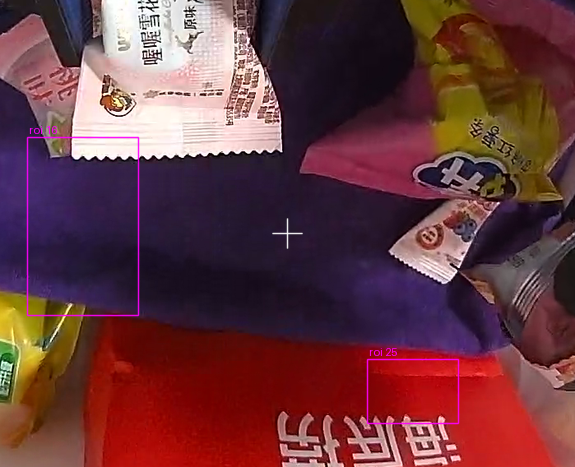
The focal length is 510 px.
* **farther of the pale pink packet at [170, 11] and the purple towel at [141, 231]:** The purple towel
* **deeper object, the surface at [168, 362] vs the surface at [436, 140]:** The surface at [168, 362]
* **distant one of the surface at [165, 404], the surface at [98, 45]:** The surface at [165, 404]
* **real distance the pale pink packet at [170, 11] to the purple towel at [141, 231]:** 12.3 cm
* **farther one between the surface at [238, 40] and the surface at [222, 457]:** The surface at [222, 457]
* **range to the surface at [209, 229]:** 21.3 cm
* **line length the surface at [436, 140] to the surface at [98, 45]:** 9.9 cm
